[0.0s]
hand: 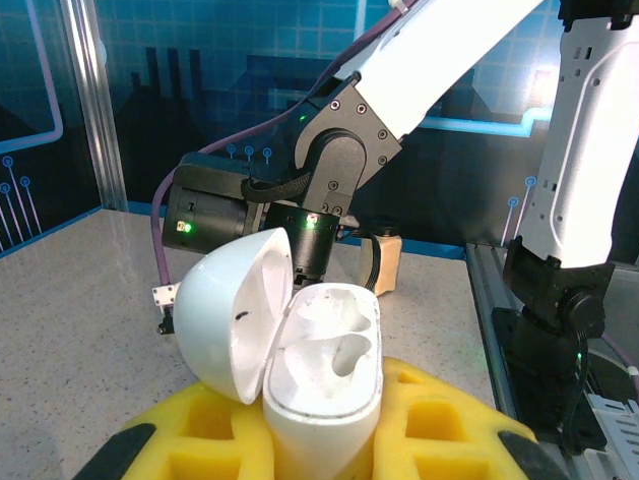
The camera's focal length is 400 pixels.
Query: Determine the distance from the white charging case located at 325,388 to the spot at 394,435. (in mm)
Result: 13 mm
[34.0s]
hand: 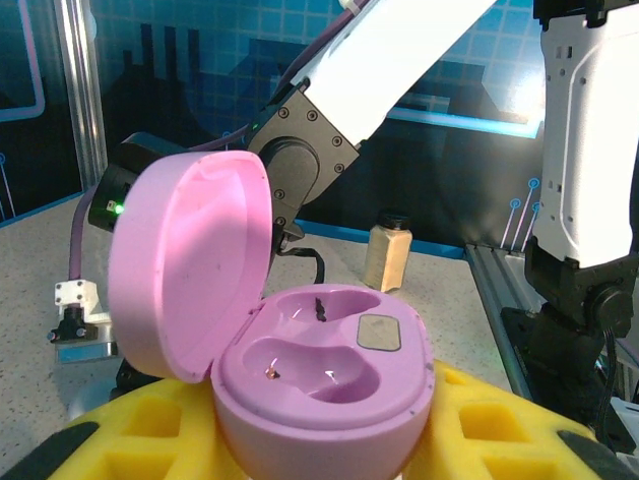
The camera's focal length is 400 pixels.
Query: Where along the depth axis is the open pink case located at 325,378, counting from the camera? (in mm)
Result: 72 mm
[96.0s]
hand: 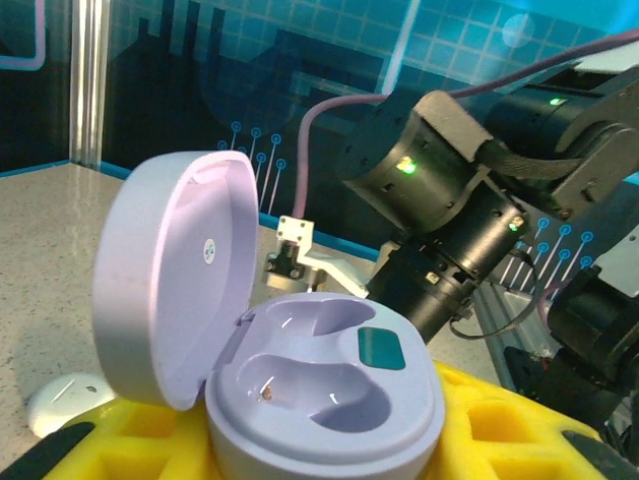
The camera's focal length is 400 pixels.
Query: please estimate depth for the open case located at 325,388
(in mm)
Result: 63 mm
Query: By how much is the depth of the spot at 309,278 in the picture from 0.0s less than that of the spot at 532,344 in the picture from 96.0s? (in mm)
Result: 226 mm
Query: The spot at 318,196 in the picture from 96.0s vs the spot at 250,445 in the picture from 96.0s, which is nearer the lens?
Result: the spot at 250,445 in the picture from 96.0s
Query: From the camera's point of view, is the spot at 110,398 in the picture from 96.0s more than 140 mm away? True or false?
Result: true
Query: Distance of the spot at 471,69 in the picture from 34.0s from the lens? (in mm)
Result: 605 mm
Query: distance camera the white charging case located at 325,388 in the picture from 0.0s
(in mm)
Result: 64 mm
